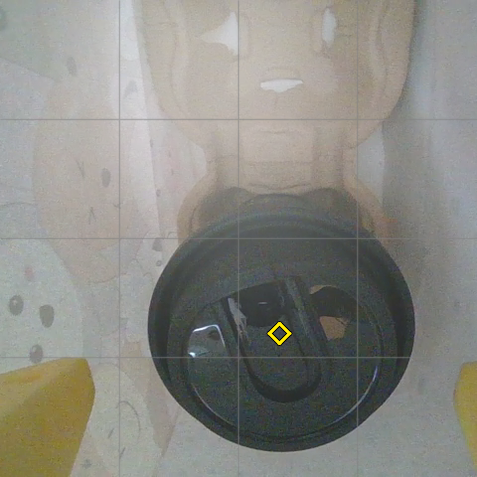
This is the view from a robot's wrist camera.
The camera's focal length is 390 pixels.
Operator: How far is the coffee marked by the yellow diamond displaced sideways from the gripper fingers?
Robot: Right by 2 mm
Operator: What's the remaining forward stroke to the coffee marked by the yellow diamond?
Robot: 24 mm
